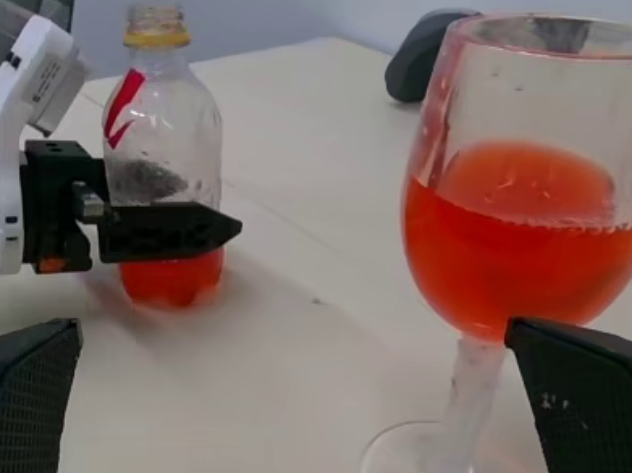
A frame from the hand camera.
Question: what is distance of the little red drink at [167, 280] to the camera
(A) 35 cm
(B) 81 cm
(C) 53 cm
Answer: A

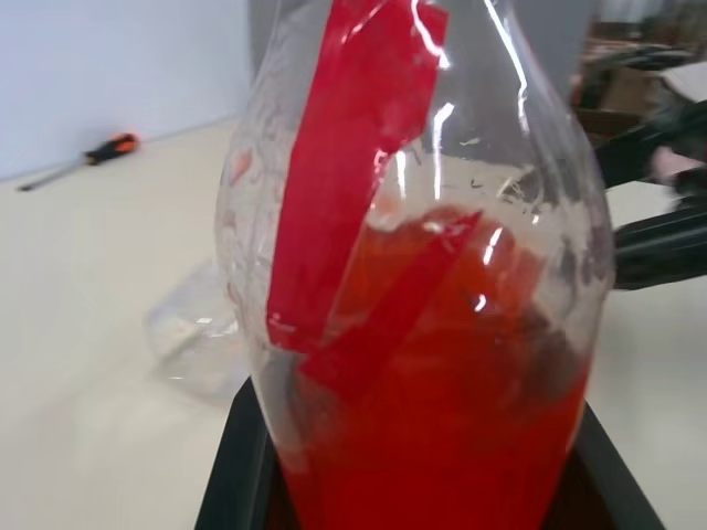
Question: what is distance of the point at [265, 442] to the camera
A rough figure will do.
Answer: 6 cm

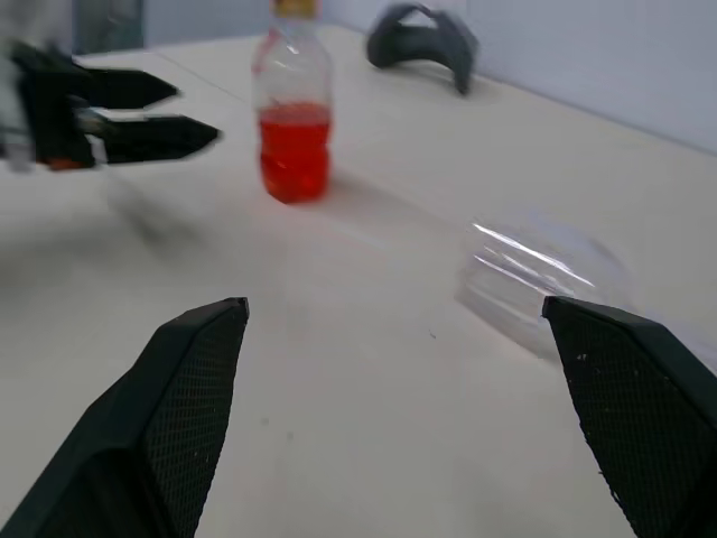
Question: what is distance of the point at [424, 291] to the camera
(A) 149 cm
(B) 324 cm
(C) 69 cm
(D) 32 cm
Answer: D

